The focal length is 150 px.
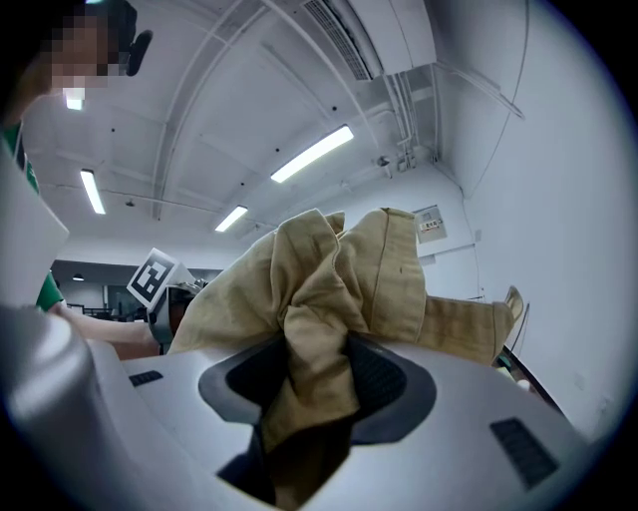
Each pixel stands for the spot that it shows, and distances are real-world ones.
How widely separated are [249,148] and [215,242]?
3.142m

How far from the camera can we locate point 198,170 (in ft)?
6.585

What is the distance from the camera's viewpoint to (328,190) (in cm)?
278.7

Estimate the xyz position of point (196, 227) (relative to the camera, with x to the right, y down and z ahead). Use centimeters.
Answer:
(-342.4, -93.4, 354.8)

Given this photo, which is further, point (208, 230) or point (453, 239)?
point (208, 230)

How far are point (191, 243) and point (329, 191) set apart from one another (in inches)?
151.30

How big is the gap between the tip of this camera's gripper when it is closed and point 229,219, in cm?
329.8

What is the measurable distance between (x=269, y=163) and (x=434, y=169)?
9.231 ft

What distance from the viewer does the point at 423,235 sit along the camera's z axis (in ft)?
6.918

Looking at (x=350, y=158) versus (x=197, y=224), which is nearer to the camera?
(x=350, y=158)

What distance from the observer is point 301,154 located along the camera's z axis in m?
1.569

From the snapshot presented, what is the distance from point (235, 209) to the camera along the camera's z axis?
246.6 centimetres

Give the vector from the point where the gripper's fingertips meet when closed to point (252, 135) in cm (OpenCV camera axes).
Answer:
(-92.9, -184.1, 159.2)

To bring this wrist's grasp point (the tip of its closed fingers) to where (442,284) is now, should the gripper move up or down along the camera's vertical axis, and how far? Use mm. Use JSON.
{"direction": "down", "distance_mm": 332}

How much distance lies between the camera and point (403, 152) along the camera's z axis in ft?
6.210

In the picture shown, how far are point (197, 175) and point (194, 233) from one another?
204.4cm

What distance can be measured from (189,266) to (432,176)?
575.9 cm

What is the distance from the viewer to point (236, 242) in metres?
4.576

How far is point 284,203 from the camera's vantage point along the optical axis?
3.301 m

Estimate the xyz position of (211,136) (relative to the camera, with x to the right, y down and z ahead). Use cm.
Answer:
(-150.0, -174.9, 150.7)

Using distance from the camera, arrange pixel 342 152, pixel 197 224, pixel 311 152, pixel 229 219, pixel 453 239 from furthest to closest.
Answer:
pixel 197 224 → pixel 229 219 → pixel 342 152 → pixel 453 239 → pixel 311 152

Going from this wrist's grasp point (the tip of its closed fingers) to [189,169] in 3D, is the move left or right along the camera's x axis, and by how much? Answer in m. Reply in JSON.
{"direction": "left", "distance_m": 2.212}

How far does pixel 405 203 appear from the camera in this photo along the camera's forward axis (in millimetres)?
2271

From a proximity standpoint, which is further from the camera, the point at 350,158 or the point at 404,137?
the point at 350,158

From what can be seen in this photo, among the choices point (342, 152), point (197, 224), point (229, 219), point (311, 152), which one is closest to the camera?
point (311, 152)

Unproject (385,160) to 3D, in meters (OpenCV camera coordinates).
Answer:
(0.955, -1.420, 1.813)

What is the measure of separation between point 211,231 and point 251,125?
3411 mm
